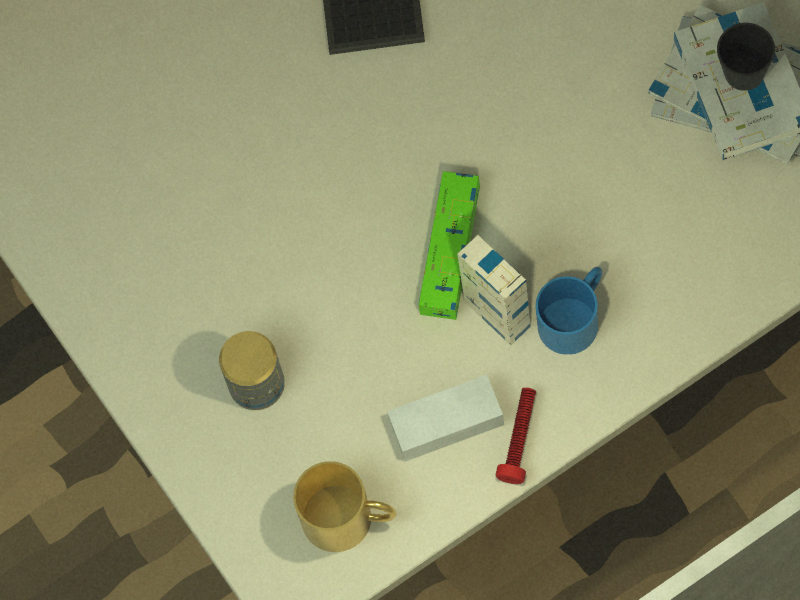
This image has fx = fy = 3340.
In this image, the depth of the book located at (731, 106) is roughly 439 centimetres.
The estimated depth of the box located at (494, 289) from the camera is 419 centimetres.
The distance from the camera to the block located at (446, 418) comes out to 428 centimetres.
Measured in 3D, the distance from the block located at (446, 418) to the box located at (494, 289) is 20 centimetres.
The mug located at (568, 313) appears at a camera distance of 436 centimetres.
